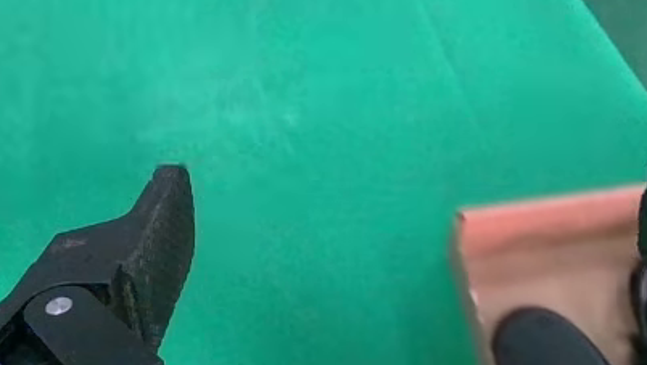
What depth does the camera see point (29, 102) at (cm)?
Estimated at 57.6 centimetres.

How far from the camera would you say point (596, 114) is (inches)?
Looks like 21.9 inches.

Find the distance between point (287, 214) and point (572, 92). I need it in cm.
Around 26.2 centimetres, point to point.

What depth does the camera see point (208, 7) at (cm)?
Maybe 64.7 centimetres.

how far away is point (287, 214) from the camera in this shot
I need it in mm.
Its depth is about 505 millimetres.

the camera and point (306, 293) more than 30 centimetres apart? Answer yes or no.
Yes.

